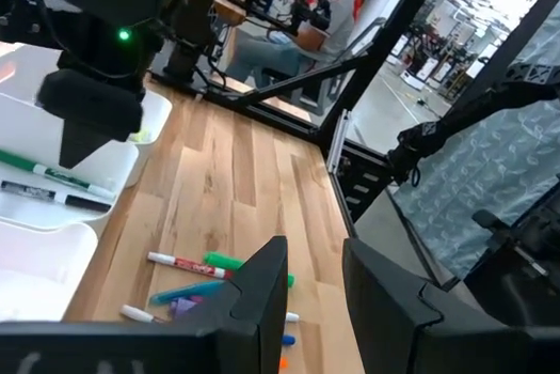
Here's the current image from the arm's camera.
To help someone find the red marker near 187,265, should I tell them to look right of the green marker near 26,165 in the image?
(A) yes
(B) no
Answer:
A
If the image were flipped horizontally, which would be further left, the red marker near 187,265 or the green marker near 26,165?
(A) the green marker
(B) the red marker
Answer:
B
